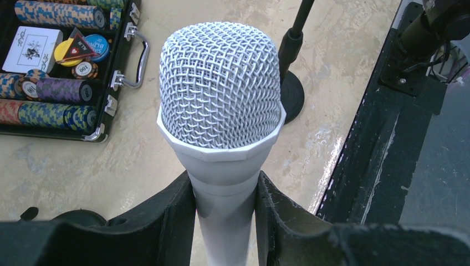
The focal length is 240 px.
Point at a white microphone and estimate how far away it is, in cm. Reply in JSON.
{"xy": [220, 118], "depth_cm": 7.3}
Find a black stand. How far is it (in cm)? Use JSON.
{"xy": [292, 95], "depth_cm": 40.1}
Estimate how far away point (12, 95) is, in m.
0.368
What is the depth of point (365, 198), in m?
0.362
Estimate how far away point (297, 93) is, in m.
0.403
